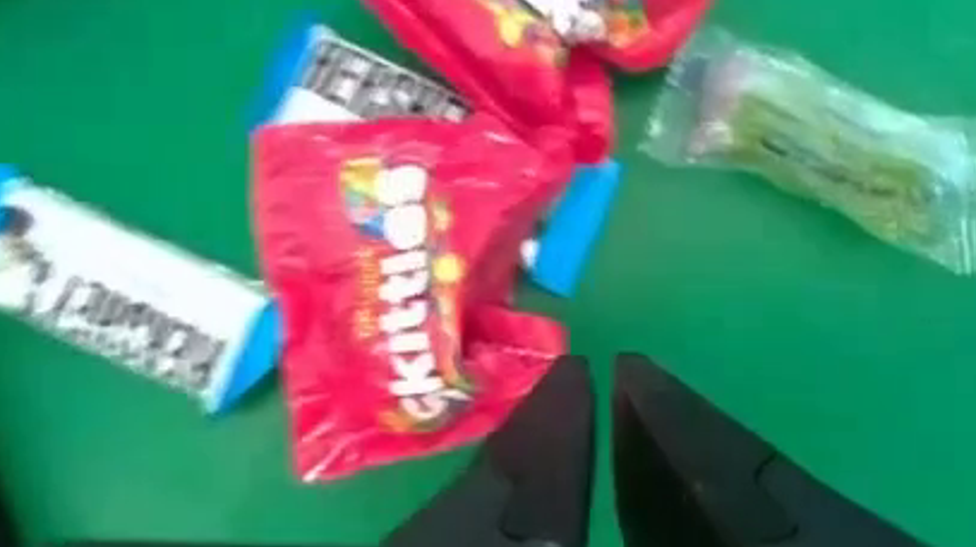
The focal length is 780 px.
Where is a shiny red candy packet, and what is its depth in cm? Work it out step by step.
Pixel: (401, 200)
Endpoints: (407, 118), (425, 454)
Size in the image = √((425 − 407)² + (454 − 118)²) = 336 px
Real size ≈ 6.9 cm
Distance = focal length × real size ÷ size in the image = 780 × 6.9 ÷ 336 = 16.0 cm
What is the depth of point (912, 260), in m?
0.171
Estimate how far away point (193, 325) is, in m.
0.176
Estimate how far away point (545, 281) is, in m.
0.173
